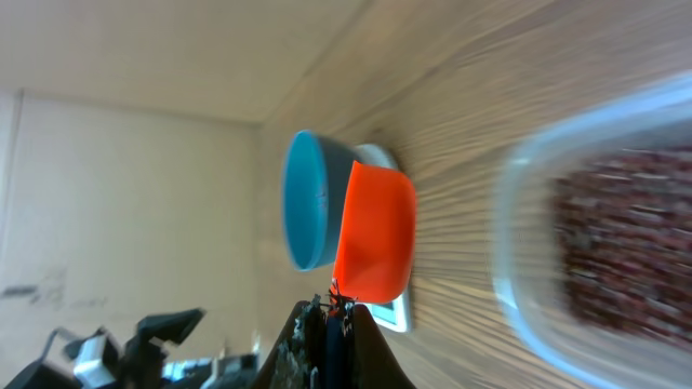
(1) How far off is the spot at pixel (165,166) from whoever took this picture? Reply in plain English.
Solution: From where the picture was taken, the spot at pixel (165,166) is about 1038 mm away.
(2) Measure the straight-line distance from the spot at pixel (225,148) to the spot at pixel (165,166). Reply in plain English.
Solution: The straight-line distance between the spot at pixel (225,148) and the spot at pixel (165,166) is 181 mm.
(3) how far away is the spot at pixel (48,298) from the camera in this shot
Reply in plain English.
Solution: The camera sees the spot at pixel (48,298) at a depth of 929 mm.
